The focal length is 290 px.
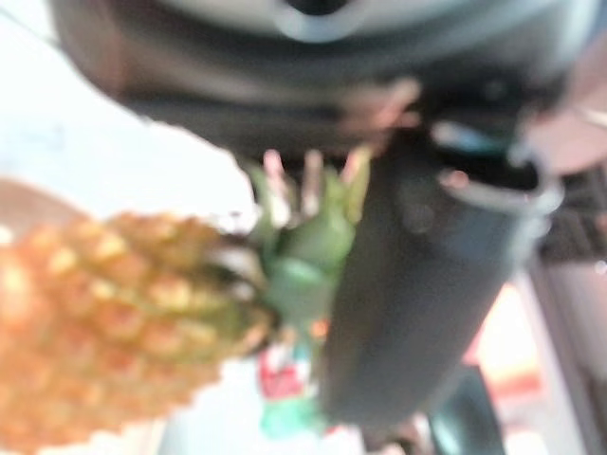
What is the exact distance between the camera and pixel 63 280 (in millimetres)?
100

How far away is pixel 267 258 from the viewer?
117 millimetres

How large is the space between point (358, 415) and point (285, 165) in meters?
0.086

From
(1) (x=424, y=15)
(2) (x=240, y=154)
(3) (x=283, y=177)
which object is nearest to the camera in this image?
(1) (x=424, y=15)

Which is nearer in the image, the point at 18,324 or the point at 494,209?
the point at 494,209

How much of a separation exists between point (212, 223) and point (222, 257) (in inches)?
0.78

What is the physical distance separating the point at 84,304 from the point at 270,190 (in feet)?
0.248

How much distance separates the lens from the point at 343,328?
0.234 feet

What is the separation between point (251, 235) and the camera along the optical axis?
11.9cm

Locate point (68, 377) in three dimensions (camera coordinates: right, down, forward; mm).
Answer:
(-86, 48, 99)

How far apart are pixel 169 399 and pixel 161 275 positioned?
0.052m

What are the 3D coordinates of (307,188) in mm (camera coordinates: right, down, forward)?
(-4, -20, 113)

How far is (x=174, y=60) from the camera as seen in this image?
4.5 cm

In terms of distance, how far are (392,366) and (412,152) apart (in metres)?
0.049

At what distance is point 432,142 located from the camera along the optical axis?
55mm

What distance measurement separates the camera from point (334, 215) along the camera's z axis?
111 mm

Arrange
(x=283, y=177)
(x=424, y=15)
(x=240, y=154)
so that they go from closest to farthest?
(x=424, y=15) → (x=240, y=154) → (x=283, y=177)

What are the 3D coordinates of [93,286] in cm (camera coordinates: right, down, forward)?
(-7.9, 1.7, 10.2)

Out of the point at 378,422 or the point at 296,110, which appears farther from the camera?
the point at 378,422

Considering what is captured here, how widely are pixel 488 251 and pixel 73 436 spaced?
0.153 m

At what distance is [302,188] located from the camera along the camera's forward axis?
0.370 ft

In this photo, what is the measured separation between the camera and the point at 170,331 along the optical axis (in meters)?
0.106
